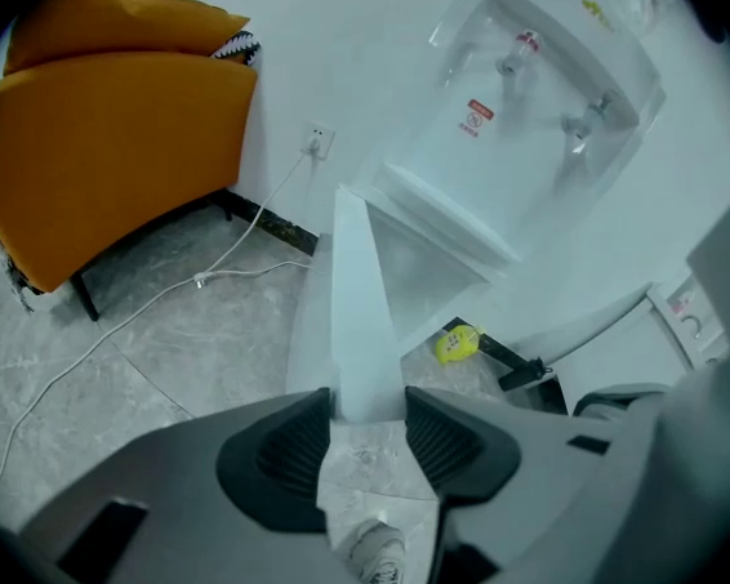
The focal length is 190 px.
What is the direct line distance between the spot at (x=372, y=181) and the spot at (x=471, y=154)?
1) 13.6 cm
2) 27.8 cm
1) 13.6 cm
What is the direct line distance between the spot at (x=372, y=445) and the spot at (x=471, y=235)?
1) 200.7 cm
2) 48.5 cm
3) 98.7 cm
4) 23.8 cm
2) 48.5 cm
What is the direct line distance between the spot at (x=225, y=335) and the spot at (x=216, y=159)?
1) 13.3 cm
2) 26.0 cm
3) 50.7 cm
3) 50.7 cm
